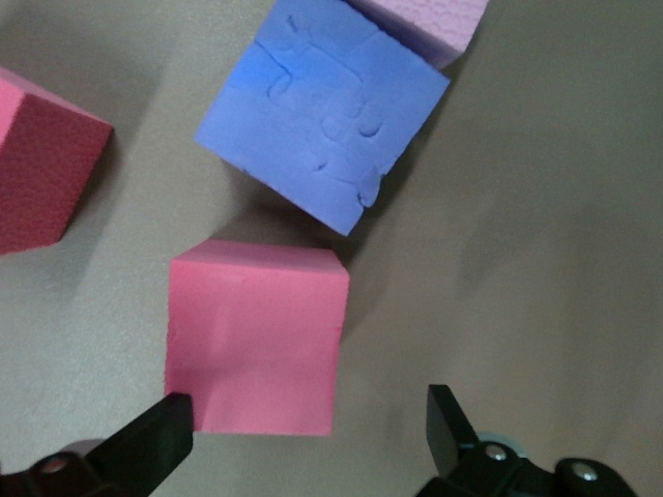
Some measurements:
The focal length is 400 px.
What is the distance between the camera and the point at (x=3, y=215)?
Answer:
13.3 centimetres.
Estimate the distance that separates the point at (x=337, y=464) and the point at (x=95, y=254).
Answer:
15.8 centimetres.
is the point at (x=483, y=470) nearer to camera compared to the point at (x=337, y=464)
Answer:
Yes.
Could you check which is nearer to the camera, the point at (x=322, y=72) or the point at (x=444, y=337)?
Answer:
The point at (x=322, y=72).
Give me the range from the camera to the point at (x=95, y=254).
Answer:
18.0 centimetres.
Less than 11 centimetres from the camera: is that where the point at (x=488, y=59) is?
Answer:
No.
